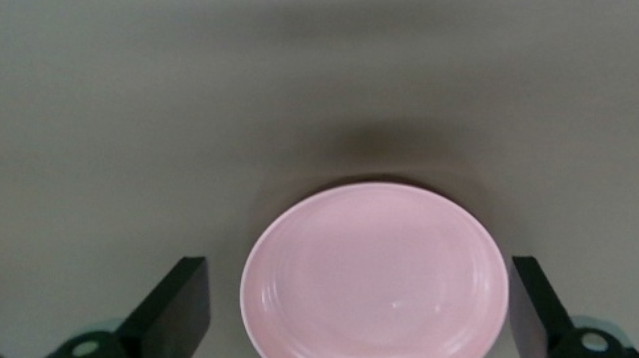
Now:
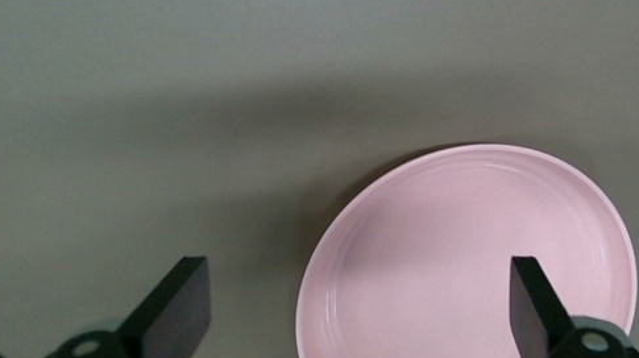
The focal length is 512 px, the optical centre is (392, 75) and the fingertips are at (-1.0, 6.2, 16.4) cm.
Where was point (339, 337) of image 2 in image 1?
[277, 304]
